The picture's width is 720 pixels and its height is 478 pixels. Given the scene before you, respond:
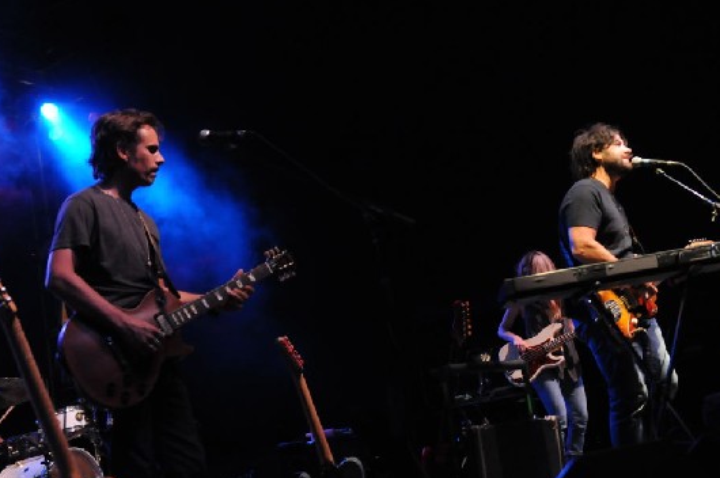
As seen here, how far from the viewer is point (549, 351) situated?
674 centimetres

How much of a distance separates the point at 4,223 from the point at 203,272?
215cm

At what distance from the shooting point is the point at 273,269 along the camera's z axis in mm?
4434

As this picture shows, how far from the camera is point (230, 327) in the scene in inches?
387

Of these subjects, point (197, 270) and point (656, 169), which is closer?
point (656, 169)

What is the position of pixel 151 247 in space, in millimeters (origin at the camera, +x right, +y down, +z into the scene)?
(-907, 38, 3822)

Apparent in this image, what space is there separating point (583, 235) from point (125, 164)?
2268 mm

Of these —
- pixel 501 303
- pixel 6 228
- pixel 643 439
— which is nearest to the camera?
pixel 501 303

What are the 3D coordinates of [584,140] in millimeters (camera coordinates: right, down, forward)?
(1285, -563, 4999)

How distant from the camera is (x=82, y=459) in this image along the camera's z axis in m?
7.08

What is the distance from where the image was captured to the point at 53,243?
3.60 metres

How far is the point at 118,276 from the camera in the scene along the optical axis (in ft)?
11.9

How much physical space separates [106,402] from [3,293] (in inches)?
31.6

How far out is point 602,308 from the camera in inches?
156

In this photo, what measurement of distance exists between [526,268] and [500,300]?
350 centimetres

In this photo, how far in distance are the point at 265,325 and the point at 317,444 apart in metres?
3.49

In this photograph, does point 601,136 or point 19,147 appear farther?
point 19,147

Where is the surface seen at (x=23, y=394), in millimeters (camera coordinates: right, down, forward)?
(-2594, 1200, 6789)

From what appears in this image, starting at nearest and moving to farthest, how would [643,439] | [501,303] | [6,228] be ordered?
[501,303], [643,439], [6,228]

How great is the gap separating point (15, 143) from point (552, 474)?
7078 mm

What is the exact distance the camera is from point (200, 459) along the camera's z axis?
3518 millimetres

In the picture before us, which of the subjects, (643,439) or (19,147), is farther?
(19,147)

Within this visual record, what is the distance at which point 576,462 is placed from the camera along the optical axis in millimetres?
2774
